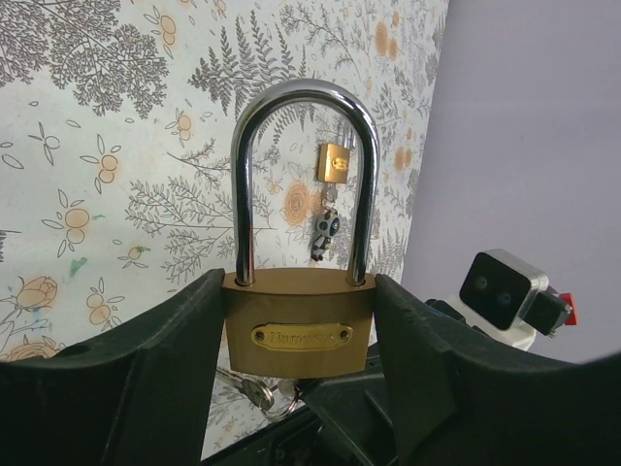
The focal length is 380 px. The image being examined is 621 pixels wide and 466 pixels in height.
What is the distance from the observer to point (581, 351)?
58.0cm

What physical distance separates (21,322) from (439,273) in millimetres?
638

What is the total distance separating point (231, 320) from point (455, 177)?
0.643 meters

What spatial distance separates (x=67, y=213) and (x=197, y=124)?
106mm

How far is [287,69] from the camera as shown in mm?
340

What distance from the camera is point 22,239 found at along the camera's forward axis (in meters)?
0.190

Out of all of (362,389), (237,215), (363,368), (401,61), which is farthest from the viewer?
(401,61)

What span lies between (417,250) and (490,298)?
18.73 inches

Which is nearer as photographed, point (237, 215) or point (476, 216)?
point (237, 215)

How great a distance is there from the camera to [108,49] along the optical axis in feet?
0.688

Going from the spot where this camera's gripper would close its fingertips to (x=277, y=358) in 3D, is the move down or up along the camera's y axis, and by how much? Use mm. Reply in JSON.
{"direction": "down", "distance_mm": 28}

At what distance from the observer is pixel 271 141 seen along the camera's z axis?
0.337 metres

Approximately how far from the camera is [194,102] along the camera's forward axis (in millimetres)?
263

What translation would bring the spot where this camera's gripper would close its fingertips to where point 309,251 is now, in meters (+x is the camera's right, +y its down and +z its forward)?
(0.008, -0.001, 0.269)

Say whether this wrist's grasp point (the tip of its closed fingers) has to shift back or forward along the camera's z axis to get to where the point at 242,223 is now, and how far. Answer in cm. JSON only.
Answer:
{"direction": "back", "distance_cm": 2.1}

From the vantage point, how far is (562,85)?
0.617 m

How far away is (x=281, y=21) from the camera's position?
0.324 metres

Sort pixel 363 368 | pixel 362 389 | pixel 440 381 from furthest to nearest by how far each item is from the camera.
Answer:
pixel 362 389
pixel 363 368
pixel 440 381

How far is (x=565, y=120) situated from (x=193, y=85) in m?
0.617

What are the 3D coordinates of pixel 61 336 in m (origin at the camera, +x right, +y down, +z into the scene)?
(-0.136, 0.056, 0.212)

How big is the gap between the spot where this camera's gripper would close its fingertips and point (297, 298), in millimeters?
17

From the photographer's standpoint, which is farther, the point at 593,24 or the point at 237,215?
the point at 593,24

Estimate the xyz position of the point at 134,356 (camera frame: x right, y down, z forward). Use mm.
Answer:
(-32, 23, 72)

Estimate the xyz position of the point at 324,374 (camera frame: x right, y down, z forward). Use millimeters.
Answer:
(8, 52, 144)

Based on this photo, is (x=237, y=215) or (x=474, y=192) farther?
(x=474, y=192)

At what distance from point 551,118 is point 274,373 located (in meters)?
0.680

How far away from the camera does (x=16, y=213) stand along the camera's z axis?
186 mm
